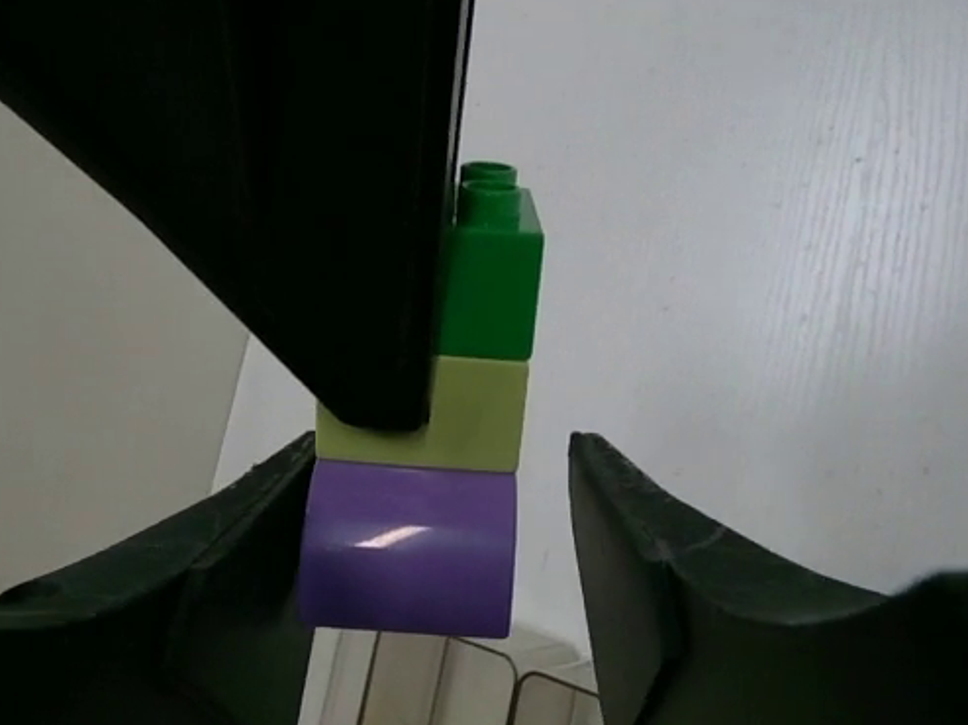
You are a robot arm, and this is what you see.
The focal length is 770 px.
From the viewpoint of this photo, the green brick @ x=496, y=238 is 0.106m away.
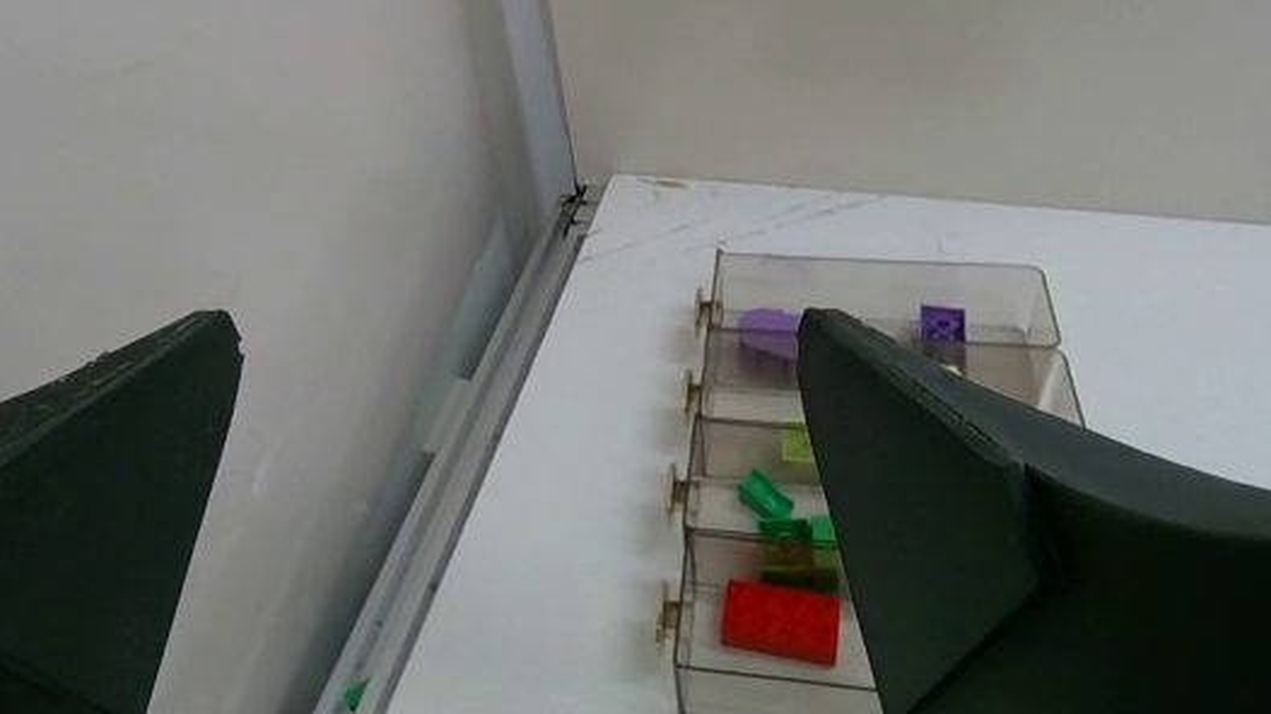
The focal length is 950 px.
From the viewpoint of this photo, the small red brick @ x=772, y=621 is 0.526m away.
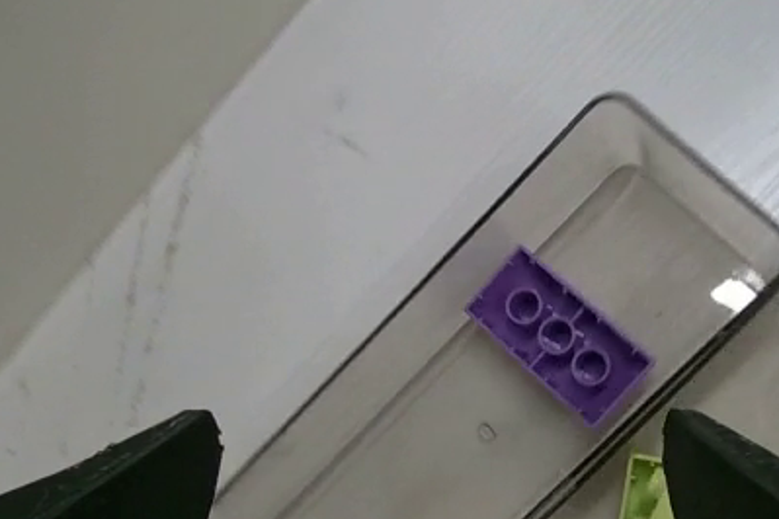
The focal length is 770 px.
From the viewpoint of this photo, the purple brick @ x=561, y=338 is 0.266m away.
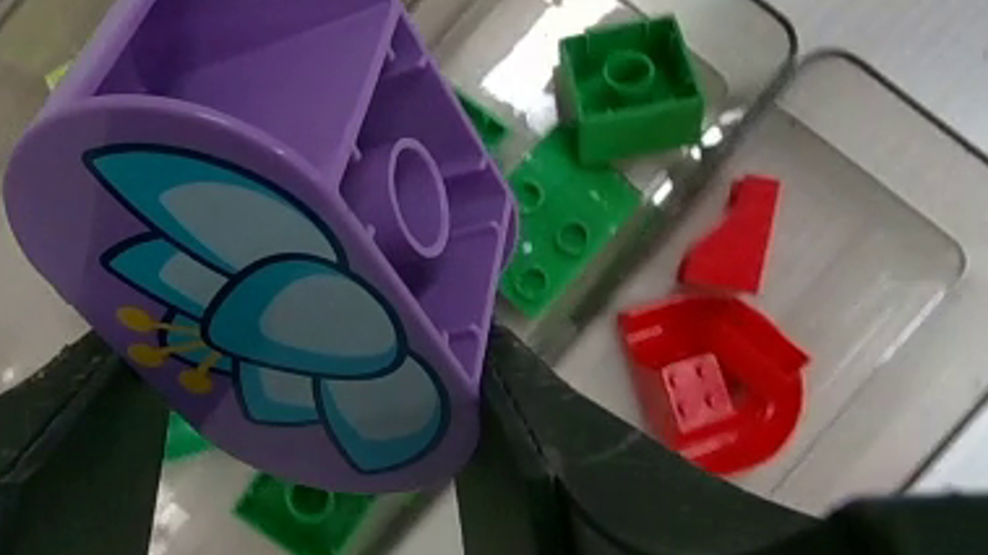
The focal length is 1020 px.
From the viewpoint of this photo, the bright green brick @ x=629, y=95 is 0.263m away.
